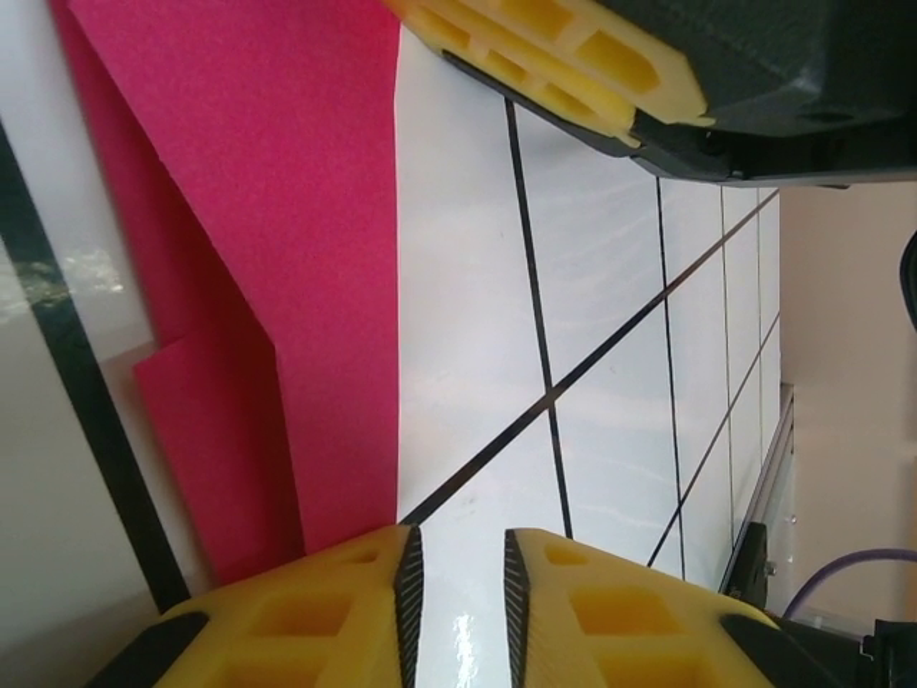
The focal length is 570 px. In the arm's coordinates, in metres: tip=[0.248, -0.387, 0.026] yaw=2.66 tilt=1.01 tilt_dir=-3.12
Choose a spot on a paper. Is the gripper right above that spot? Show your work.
Paper: at (244, 215)
Where the gripper would land: (389, 531)
Offset right in the picture ~ -0.030 m
Offset up in the picture ~ 0.052 m
Picture right, in the arm's axes = (cos(yaw), sin(yaw)) = (cos(2.66), sin(2.66)) = (-0.886, 0.463)
Picture up, in the arm's axes = (-sin(yaw), cos(yaw)) = (-0.463, -0.886)
Move = offset right * picture right + offset up * picture up = -0.030 * (-0.886, 0.463) + 0.052 * (-0.463, -0.886) = (0.003, -0.060) m
New position = tip + move = (0.248, -0.387) + (0.003, -0.060) = (0.251, -0.447) m
Distance to move = sqrt(0.003**2 + (-0.060)**2) = 0.060 m
Lined up (within 0.02 m)? 0.060 >= 0.02, so no
